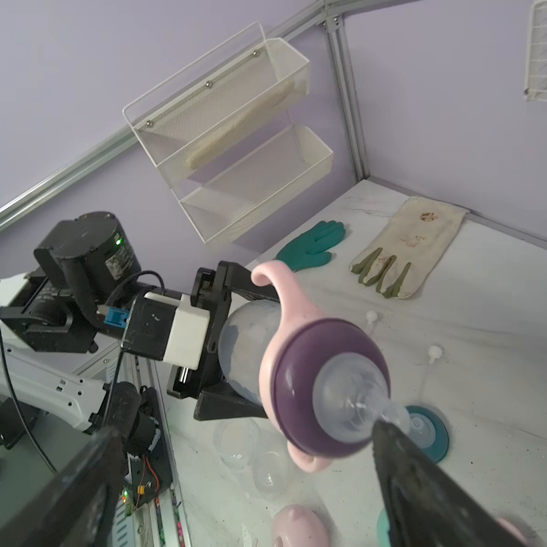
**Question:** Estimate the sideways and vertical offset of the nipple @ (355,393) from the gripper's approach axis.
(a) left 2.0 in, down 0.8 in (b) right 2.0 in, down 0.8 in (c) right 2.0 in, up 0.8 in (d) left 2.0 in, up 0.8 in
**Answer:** b

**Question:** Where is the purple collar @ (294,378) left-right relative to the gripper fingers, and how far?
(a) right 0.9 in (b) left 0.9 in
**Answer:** a

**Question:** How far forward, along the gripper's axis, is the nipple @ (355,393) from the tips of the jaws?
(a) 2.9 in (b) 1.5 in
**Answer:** b

